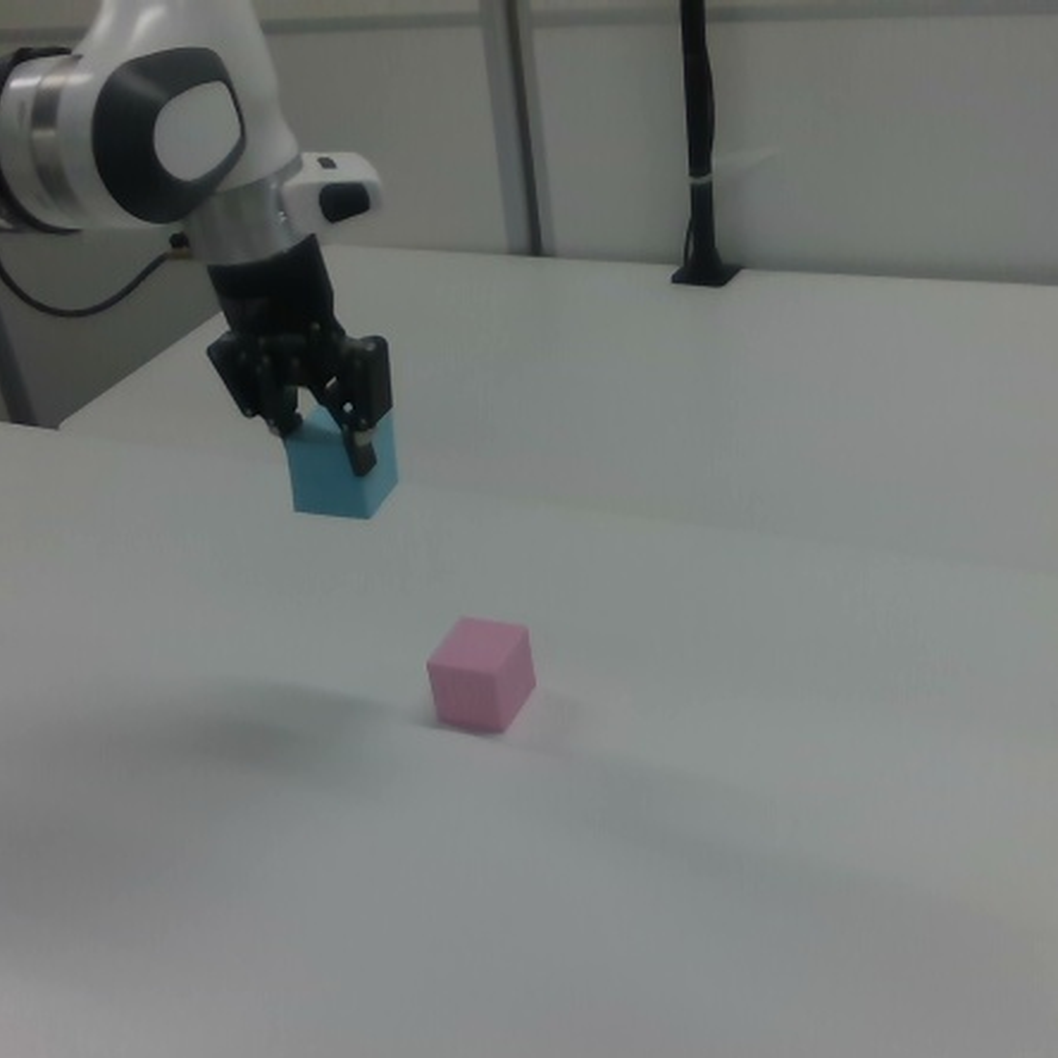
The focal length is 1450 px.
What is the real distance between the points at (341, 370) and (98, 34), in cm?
27.7
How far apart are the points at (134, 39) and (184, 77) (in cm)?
3.4
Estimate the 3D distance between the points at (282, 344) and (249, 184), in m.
0.126
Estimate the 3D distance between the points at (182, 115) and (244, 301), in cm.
15.6
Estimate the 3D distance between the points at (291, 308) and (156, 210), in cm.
14.2
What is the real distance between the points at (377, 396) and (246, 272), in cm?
12.5
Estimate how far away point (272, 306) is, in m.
0.934
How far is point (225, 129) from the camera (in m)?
0.829
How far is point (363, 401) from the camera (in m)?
0.974
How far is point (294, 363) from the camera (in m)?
0.973
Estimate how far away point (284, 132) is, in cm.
90.2
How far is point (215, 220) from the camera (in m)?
0.895
